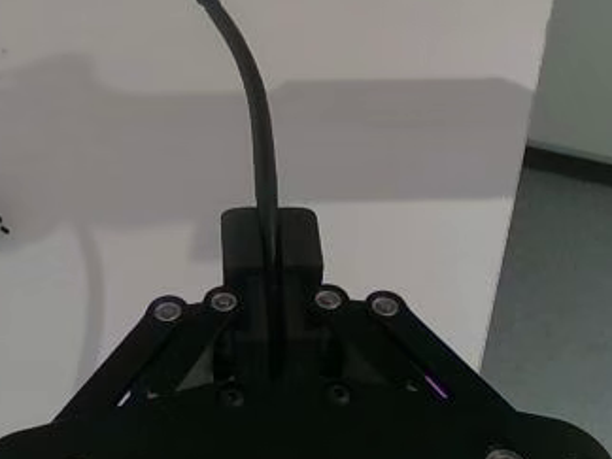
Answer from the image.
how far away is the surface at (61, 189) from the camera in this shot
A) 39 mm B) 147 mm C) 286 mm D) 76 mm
C)
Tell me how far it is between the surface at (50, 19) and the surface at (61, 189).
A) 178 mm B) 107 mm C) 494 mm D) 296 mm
B)
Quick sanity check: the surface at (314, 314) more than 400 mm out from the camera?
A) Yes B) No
B)
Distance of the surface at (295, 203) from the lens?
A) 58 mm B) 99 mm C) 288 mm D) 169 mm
C)
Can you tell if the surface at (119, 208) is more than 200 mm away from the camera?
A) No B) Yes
B)
